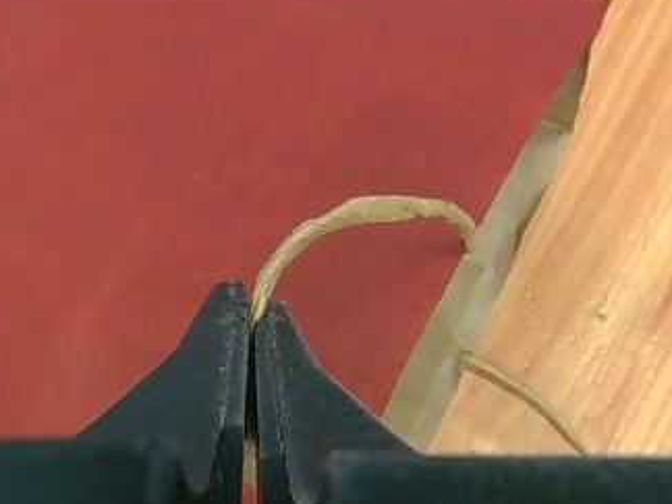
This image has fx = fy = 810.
Depth of the spot at x=633, y=52 from the viewer?
Answer:
16.7 inches
What's the straight distance from the spot at x=166, y=318 over to the spot at x=380, y=21?
Answer:
4.7 inches
distance the spot at x=455, y=252 and the spot at x=633, y=52
Answer:
9.8 inches
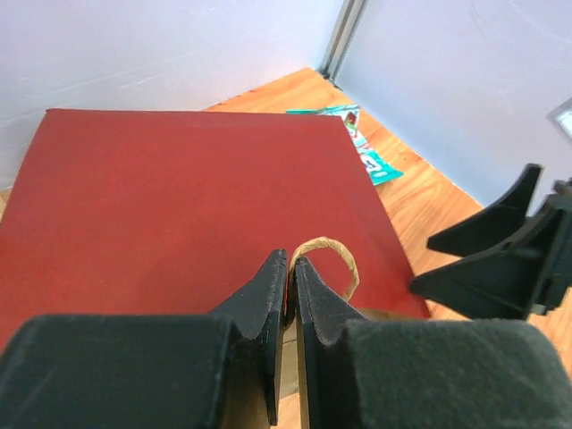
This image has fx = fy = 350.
Depth of the spot at x=409, y=142 from the viewer?
Answer:
27.8 inches
What's the straight distance from the spot at x=351, y=239 over to the spot at x=118, y=130?
Answer:
9.4 inches
distance the spot at x=409, y=142 and the spot at x=202, y=63
Answer:
17.0 inches
